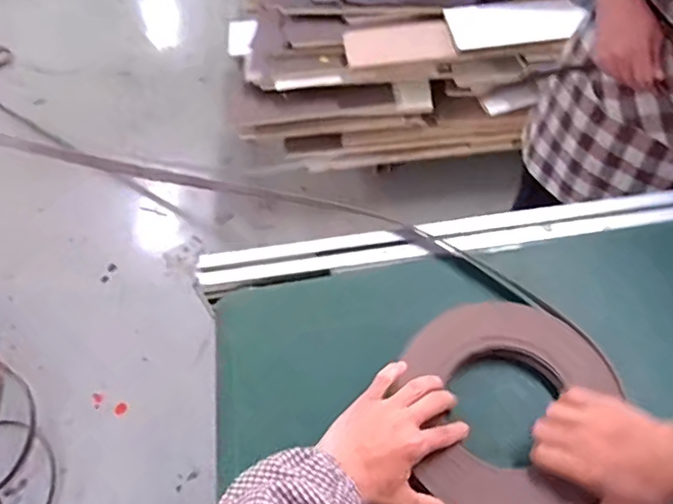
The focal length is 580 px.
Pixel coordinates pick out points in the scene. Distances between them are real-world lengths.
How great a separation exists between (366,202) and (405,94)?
58.8 cm

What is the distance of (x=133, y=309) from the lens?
1.744 meters

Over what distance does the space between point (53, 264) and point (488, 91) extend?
1.427 m

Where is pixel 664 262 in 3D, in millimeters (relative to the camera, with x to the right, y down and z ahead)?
(365, 12, 627)

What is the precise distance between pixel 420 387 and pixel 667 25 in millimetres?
602

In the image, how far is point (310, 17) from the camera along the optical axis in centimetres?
161.8

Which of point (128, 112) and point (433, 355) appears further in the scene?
point (128, 112)

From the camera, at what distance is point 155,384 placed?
1603 mm

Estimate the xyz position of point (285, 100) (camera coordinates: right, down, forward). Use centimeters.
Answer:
(-14.1, -42.4, 162.4)

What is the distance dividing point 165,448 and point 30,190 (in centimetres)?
110.1

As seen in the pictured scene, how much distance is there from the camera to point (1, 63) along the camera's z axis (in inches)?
94.25

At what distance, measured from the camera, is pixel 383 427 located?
1.542ft

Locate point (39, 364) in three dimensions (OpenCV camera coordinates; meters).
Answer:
(-0.809, 0.308, 1.646)

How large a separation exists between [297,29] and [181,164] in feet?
1.908

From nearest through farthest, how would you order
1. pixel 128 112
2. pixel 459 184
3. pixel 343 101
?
pixel 343 101
pixel 459 184
pixel 128 112

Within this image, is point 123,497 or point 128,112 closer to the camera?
point 123,497

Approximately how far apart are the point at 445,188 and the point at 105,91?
133.4 cm

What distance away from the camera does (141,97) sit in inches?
86.59

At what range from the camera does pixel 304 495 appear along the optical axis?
39.8 cm

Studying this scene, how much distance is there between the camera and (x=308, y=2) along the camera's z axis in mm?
1605

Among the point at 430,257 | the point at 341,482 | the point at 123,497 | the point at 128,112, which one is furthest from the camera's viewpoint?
the point at 128,112

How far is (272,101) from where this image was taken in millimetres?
1630

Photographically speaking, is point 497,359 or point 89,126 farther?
point 89,126
